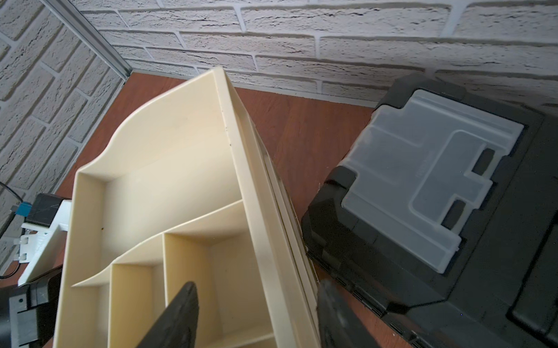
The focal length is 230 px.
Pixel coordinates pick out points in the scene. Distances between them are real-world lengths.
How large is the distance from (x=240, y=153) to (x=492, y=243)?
187 millimetres

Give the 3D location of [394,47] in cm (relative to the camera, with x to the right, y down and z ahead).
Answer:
(15.4, -16.0, 31.9)

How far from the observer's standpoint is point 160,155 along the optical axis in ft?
0.654

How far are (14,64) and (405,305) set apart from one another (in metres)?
0.812

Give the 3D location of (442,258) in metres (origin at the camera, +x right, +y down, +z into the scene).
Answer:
(0.117, 0.057, 0.178)

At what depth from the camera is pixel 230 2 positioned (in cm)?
35.4

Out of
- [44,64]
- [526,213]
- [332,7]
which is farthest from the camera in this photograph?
[44,64]

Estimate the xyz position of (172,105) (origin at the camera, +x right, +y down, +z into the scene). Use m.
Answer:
(-0.077, -0.046, 0.158)

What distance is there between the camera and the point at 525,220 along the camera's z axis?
17.7 centimetres

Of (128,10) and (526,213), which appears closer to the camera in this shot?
(526,213)

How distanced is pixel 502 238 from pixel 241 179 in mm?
189

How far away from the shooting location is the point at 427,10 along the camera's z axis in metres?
0.269

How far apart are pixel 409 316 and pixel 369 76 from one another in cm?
30.7

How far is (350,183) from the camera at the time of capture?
0.214m

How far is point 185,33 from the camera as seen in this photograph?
458 millimetres

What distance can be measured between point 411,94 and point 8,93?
0.775 meters

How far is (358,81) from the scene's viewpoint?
1.279ft

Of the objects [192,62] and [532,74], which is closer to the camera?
[532,74]

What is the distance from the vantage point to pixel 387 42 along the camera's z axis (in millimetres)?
316

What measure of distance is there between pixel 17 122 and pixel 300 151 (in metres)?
0.655

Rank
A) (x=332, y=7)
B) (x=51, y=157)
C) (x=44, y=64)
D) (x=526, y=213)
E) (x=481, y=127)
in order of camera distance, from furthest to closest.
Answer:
(x=51, y=157) > (x=44, y=64) > (x=332, y=7) > (x=481, y=127) > (x=526, y=213)

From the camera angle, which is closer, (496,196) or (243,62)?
(496,196)

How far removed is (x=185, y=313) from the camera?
80mm
